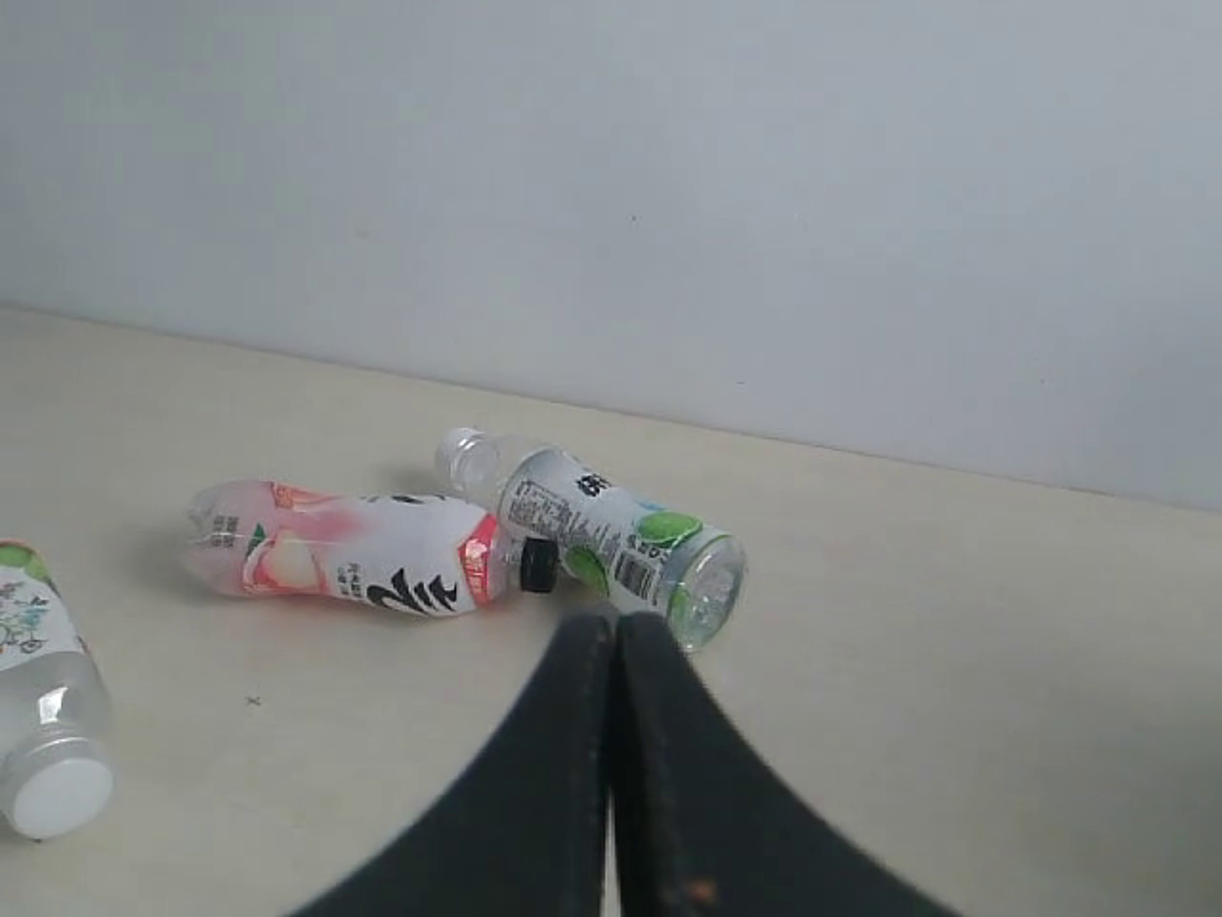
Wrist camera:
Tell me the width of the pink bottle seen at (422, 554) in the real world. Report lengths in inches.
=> 2.3 inches.
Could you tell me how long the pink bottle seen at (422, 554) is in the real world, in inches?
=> 8.0 inches.
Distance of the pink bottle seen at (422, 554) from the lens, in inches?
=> 20.1 inches.
